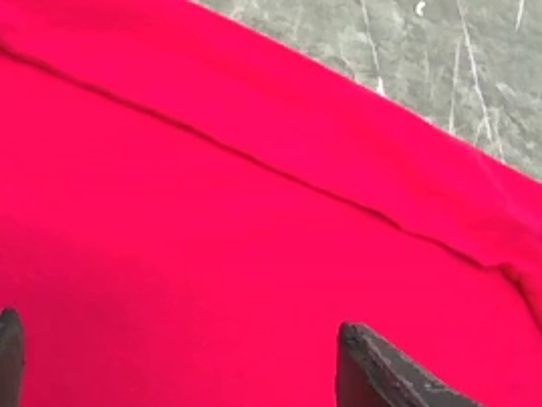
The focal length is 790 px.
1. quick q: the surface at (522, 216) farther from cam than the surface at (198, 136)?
yes
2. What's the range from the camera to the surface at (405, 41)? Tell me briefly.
The surface at (405, 41) appears at a camera distance of 56.0 centimeters.
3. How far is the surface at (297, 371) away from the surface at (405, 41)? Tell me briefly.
The distance of the surface at (297, 371) from the surface at (405, 41) is about 26.5 centimeters.
